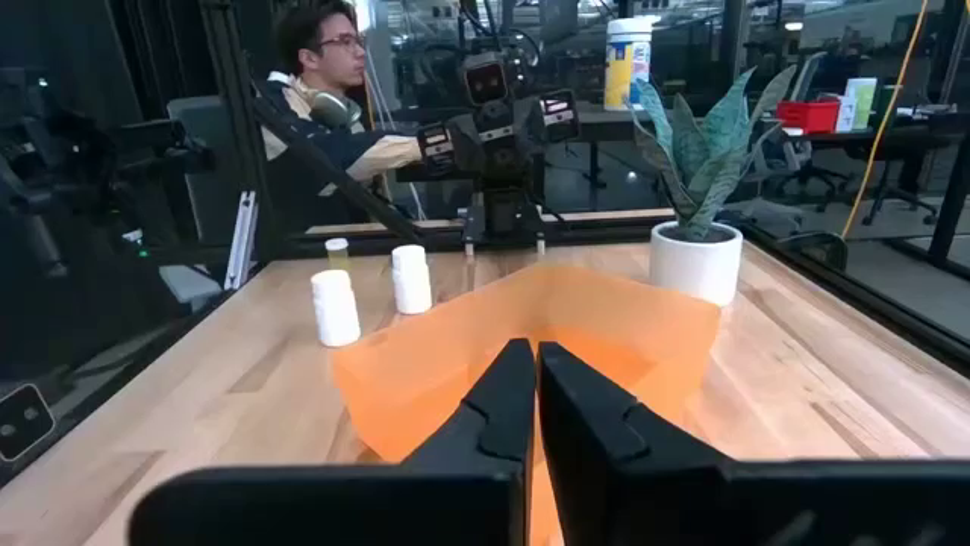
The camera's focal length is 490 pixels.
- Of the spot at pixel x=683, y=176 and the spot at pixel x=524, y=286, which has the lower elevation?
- The one that's lower is the spot at pixel x=524, y=286.
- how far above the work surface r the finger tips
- The tool tip's height over the work surface is 7.3 inches.
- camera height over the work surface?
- The camera is 9.6 inches above the work surface.
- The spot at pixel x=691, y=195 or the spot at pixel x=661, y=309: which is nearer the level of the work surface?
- Of the spot at pixel x=691, y=195 and the spot at pixel x=661, y=309, the spot at pixel x=661, y=309 is lower.
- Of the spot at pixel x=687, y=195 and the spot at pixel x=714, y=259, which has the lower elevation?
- Of the spot at pixel x=687, y=195 and the spot at pixel x=714, y=259, the spot at pixel x=714, y=259 is lower.
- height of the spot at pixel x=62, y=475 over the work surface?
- Measured up from the work surface, the spot at pixel x=62, y=475 is at 0.0 inches.
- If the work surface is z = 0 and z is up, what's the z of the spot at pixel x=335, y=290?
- Relative to the work surface, the height of the spot at pixel x=335, y=290 is 2.2 inches.
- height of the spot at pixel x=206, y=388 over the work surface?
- The spot at pixel x=206, y=388 is 0.0 inches above the work surface.
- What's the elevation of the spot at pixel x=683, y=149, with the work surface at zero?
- Relative to the work surface, the height of the spot at pixel x=683, y=149 is 6.2 inches.
